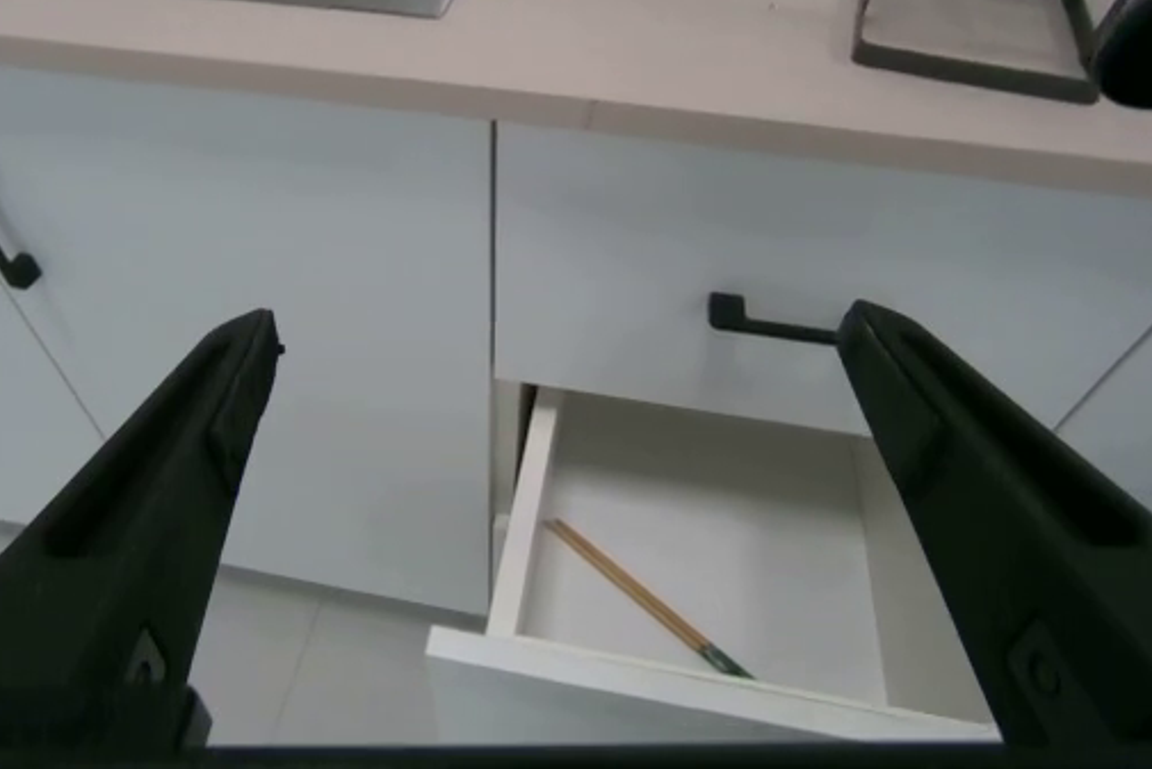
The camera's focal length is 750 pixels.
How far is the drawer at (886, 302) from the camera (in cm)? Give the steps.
True size ≈ 34.9 cm
Opposite edges: (499, 257), (1144, 332)
Size in the image = √((1144 - 499)² + (332 - 257)²) = 649 px
Depth = focal length × true size / size in the image = 750 × 34.9 / 649 = 40.3 cm
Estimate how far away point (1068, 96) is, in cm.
34.2
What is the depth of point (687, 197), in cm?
37.6
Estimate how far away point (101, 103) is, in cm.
39.7
